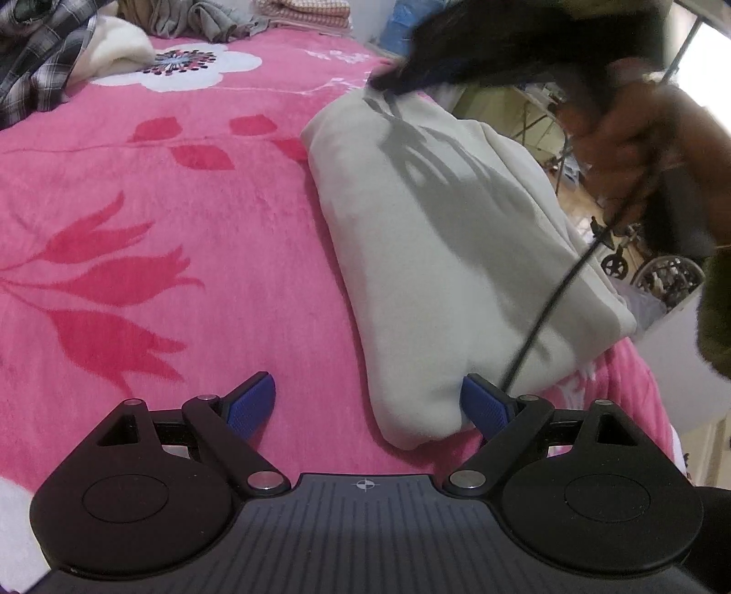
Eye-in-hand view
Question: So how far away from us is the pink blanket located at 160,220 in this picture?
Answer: ~18.5cm

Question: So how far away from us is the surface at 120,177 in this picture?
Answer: ~19.2cm

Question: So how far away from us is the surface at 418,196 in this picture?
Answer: ~19.5cm

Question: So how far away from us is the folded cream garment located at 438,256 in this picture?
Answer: ~17.7cm

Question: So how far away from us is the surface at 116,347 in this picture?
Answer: ~13.4cm

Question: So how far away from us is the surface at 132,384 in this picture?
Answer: ~12.8cm

